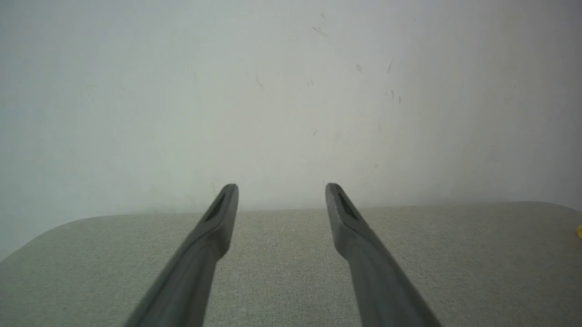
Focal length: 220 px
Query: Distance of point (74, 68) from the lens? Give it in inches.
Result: 16.8 in
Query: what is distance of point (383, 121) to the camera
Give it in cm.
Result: 50.0 cm
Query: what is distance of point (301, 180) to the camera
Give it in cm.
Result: 54.0 cm
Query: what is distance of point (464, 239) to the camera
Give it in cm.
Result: 32.6 cm
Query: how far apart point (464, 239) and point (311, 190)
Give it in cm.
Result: 30.6 cm
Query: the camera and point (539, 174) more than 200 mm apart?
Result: yes
